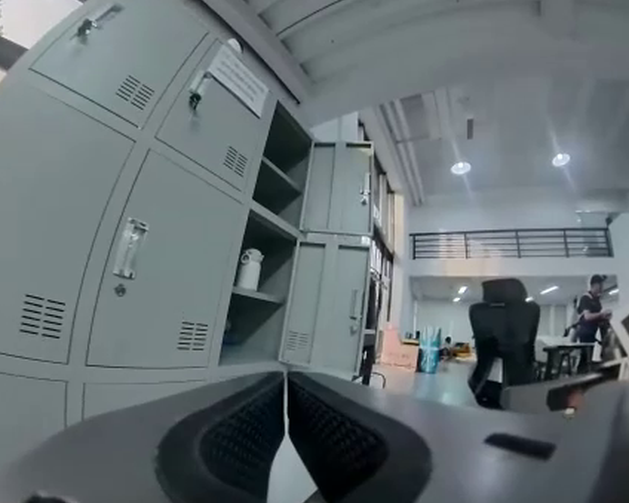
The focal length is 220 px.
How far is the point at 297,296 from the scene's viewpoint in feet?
2.402

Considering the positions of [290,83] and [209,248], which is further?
[290,83]

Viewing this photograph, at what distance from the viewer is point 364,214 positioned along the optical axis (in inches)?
31.07

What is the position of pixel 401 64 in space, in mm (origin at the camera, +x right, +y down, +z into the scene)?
(629, -1269, 1263)

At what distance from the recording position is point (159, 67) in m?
0.344

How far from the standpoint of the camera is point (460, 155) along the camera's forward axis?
177.36 inches

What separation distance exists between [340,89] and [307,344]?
1.695 m

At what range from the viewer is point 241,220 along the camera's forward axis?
0.554 meters

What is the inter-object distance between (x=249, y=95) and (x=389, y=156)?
486.7 cm

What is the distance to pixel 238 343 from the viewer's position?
81.0 cm

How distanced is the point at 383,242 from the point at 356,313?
4.210 m

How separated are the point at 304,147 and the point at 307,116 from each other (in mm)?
995

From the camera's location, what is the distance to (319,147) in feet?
2.994

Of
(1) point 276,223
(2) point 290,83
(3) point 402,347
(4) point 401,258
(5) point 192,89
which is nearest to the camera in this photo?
(5) point 192,89

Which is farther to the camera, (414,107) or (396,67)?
(414,107)

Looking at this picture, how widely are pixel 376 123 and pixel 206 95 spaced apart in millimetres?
4311

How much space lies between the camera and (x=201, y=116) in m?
0.449

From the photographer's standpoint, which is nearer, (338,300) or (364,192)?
(338,300)

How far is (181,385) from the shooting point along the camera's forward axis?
1.232ft

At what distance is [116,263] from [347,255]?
0.638m

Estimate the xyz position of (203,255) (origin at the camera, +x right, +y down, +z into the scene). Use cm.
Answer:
(-24.2, 0.9, 45.3)

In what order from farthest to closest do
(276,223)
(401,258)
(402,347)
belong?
1. (401,258)
2. (402,347)
3. (276,223)

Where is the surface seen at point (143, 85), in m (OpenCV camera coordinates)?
(-0.338, -0.352, 0.319)
